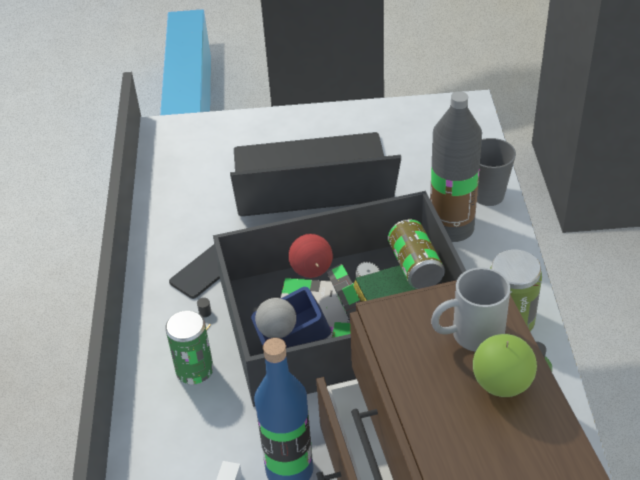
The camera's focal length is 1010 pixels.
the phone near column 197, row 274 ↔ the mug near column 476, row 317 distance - 0.70 m
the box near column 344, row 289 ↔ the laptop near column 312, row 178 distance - 0.29 m
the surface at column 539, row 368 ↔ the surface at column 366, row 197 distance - 0.71 m
